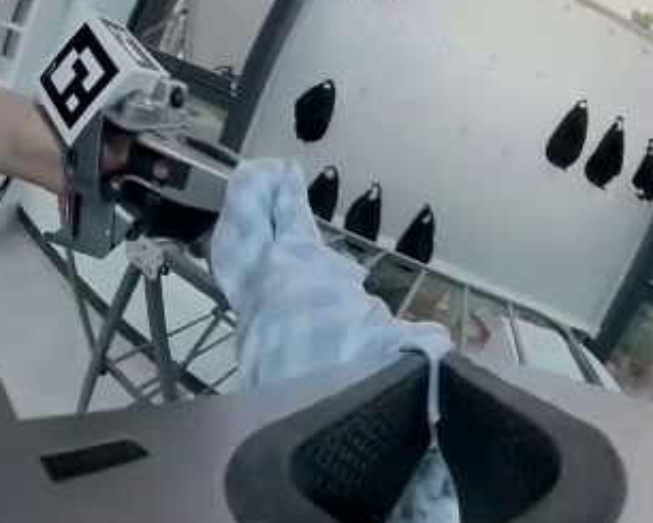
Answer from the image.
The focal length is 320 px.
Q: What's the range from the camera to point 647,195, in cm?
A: About 77.3 cm
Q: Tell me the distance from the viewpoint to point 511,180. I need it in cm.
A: About 99.8 cm
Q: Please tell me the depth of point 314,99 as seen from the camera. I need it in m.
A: About 1.193 m
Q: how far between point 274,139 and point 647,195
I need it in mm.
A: About 1511 mm
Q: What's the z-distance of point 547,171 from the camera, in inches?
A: About 36.9 in
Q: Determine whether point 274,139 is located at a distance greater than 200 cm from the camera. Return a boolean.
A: False
